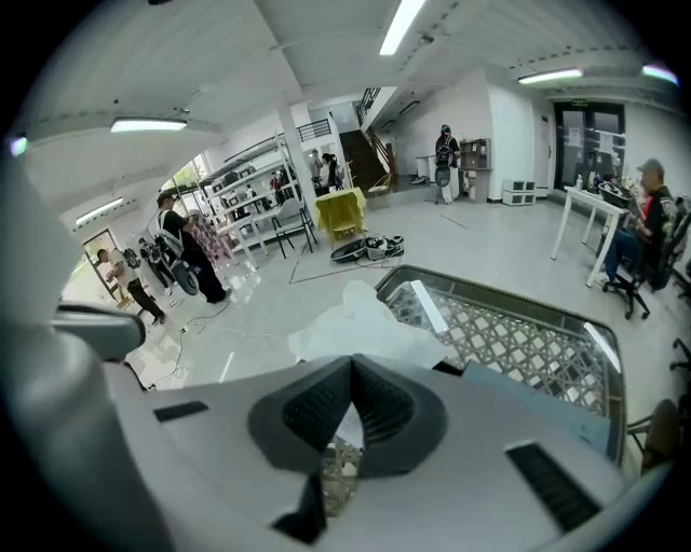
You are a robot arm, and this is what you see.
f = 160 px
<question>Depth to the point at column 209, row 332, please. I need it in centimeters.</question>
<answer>Depth: 137 cm.</answer>
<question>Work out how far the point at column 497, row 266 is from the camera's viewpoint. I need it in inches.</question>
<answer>48 in.</answer>
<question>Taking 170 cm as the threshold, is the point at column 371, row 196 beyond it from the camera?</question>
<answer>yes</answer>
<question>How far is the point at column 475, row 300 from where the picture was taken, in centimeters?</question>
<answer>Looks like 31 cm.</answer>
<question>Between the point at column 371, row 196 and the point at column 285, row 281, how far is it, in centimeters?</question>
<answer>Somewhere around 263 cm.</answer>
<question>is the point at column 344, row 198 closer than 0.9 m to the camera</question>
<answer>no</answer>
